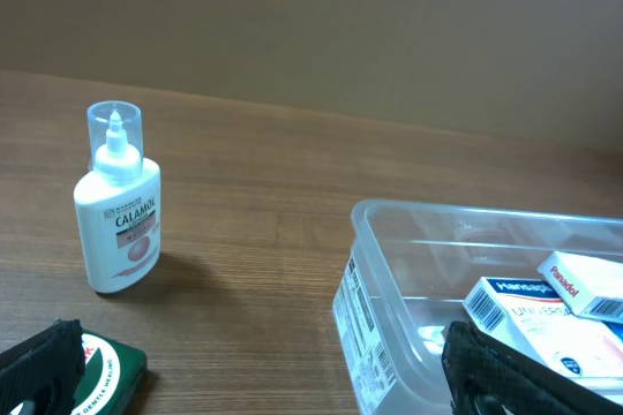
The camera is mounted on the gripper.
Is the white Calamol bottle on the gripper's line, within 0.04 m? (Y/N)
N.
